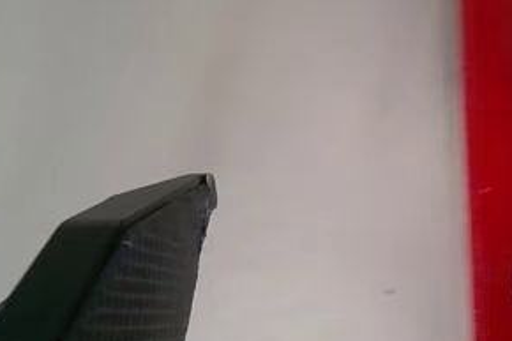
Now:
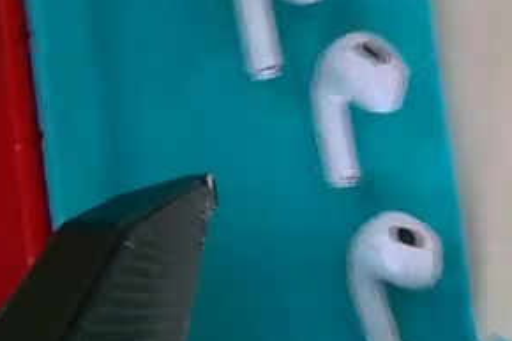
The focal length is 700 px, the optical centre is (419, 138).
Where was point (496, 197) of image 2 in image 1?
out of view
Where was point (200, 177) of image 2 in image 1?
on the gripper
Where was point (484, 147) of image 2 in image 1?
out of view
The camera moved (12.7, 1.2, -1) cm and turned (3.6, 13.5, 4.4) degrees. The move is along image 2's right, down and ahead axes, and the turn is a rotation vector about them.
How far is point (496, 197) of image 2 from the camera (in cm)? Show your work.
Match in image 1: out of view, so can't triangulate
Depth by eye: about 19.2 cm
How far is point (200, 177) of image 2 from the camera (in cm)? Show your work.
Match in image 1: it moves with the camera, so can't triangulate
Depth by eye: about 9.9 cm
